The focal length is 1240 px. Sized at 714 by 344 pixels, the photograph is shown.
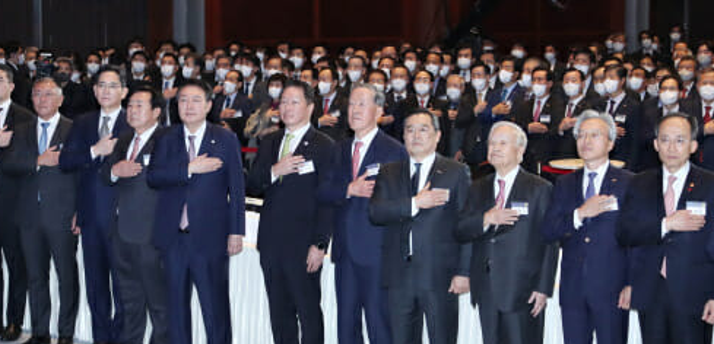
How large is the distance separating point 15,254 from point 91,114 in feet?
3.42

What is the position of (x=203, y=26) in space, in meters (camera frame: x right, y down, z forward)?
(-2.89, -2.74, 23.44)

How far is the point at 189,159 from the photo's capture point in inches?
258

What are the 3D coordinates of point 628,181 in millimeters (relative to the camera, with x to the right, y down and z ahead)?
(1178, 41, 5353)

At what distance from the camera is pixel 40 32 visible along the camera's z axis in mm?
22320

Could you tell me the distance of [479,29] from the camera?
22.2 m

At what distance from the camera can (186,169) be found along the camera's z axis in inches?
253

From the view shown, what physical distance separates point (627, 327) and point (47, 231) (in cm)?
361

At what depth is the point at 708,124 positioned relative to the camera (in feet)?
35.3

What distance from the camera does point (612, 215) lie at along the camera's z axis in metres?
5.31

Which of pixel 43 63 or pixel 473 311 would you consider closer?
pixel 473 311

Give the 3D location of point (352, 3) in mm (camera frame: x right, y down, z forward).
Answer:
(-88, -3399, 25026)

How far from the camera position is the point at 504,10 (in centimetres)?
2610

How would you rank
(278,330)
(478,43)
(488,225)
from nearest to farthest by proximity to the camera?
1. (488,225)
2. (278,330)
3. (478,43)

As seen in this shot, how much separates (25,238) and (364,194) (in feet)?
8.37

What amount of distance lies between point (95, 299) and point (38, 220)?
60 cm

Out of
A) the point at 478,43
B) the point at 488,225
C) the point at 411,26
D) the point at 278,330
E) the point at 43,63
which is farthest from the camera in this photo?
the point at 411,26

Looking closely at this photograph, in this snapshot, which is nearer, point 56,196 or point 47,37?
point 56,196

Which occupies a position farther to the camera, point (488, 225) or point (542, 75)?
point (542, 75)

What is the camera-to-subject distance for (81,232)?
7.23m

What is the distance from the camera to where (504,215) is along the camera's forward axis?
17.5ft

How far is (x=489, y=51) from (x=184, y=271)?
11.3 m

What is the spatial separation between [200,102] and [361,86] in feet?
3.21
